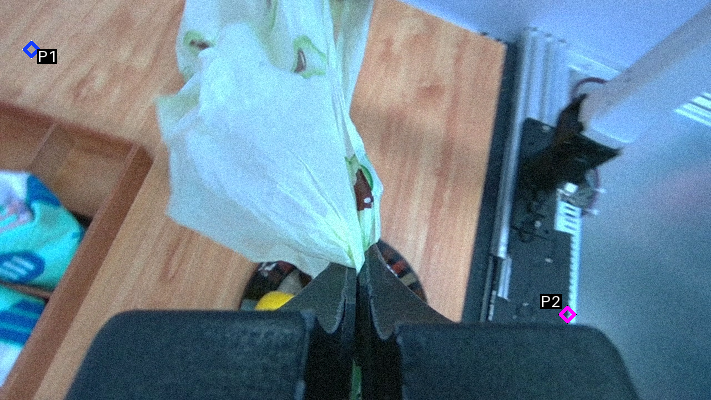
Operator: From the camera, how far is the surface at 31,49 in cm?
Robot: 45.3
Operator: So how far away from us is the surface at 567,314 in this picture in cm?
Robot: 50.0
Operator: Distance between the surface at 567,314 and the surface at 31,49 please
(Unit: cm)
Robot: 78.9
